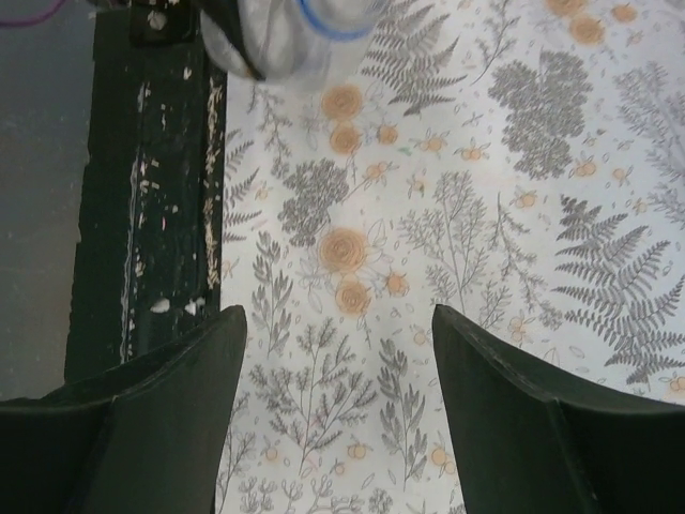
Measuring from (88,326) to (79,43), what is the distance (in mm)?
313

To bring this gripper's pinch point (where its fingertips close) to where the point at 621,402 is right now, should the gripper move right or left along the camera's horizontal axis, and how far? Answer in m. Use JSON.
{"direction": "right", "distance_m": 0.047}

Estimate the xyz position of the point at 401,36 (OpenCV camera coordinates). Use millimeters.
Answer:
(58, -221, 410)

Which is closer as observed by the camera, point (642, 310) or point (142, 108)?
point (642, 310)

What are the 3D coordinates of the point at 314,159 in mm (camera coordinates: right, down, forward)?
(-27, -95, 388)

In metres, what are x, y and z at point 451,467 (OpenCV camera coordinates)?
(0.081, 0.154, 0.313)

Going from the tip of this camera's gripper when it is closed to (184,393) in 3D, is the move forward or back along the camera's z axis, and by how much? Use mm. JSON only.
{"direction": "back", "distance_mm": 58}

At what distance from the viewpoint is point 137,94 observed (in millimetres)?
429

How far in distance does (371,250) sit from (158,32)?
332 millimetres

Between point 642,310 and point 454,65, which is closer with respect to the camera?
point 642,310

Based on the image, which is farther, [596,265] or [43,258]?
[43,258]

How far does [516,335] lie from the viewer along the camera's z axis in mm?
331

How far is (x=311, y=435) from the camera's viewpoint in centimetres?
32.9

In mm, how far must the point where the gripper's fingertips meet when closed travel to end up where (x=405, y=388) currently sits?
204

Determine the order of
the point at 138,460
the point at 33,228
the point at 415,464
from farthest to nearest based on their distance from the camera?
the point at 33,228
the point at 415,464
the point at 138,460

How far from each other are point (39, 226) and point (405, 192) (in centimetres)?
35.2

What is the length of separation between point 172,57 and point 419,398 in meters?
0.416

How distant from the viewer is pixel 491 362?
0.092 m

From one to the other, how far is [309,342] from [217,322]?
0.230 meters

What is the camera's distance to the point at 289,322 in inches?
13.90

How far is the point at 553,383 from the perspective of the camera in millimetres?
80

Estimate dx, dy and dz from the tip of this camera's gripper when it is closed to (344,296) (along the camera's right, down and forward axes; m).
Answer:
(0.002, 0.010, 0.204)

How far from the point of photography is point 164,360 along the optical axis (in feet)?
0.306

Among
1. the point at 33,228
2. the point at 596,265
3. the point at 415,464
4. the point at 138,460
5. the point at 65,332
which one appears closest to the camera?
the point at 138,460

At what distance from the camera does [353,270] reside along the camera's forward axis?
1.175ft

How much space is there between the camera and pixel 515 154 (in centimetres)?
36.7

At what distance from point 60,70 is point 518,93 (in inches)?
18.59
